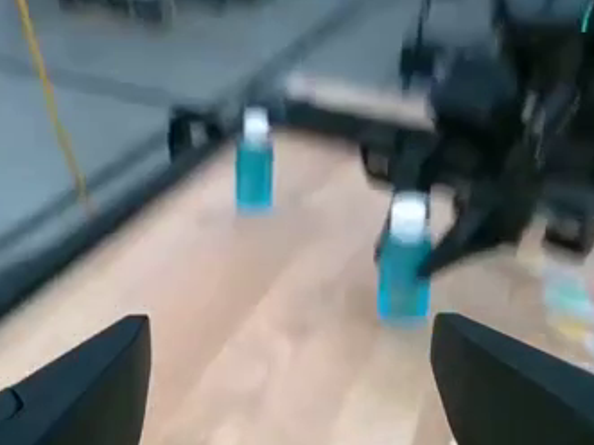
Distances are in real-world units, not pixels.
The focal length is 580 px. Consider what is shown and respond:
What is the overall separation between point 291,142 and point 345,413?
398 mm

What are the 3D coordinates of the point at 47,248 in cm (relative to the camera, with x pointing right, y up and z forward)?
(-21.0, -2.2, 47.0)

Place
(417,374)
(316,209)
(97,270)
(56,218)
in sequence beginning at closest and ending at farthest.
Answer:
(417,374)
(97,270)
(316,209)
(56,218)

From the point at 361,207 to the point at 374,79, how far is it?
2955 millimetres

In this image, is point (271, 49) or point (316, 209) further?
point (271, 49)

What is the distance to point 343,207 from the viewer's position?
23.09 inches

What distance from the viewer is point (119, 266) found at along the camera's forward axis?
1.586 ft

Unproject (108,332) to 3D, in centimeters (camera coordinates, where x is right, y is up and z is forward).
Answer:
(-3.1, -1.8, 9.3)

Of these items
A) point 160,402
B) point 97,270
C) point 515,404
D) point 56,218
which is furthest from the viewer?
point 56,218

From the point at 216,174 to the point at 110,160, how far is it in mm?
2028

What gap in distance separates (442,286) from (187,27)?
4255mm

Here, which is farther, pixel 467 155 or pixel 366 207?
pixel 366 207

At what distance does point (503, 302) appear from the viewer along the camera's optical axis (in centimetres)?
48.0

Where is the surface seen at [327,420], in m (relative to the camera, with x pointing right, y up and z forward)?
(0.019, -0.125, 0.368)

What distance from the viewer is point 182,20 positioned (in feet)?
14.721

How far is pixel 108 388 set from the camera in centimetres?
7.9

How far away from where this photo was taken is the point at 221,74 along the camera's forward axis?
347.8cm

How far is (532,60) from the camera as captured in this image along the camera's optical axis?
41.3 cm

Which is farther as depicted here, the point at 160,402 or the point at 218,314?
the point at 218,314

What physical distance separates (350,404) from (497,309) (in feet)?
0.520

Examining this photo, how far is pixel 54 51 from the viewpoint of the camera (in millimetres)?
3779

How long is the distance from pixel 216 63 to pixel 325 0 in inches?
71.91

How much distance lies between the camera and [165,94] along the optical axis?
3202mm
